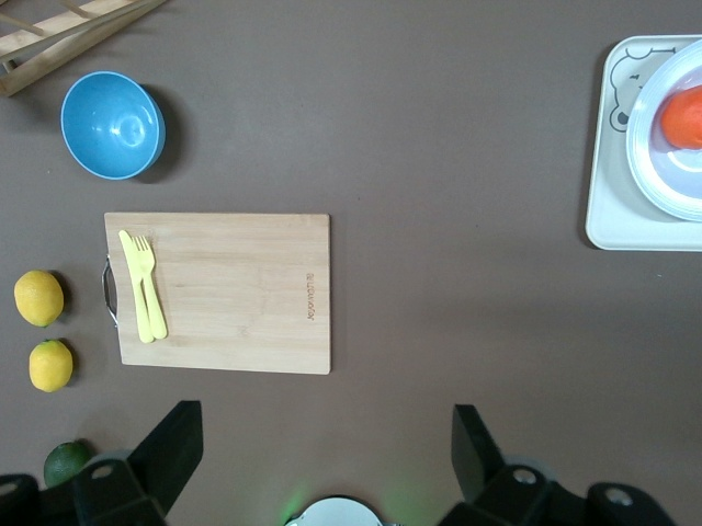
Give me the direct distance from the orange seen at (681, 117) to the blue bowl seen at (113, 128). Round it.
73 cm
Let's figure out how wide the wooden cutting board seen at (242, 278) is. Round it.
32 cm
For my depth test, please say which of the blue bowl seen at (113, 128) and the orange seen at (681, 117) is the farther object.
The blue bowl
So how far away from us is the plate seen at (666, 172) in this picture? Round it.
55 cm
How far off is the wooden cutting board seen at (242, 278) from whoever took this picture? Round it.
62 cm
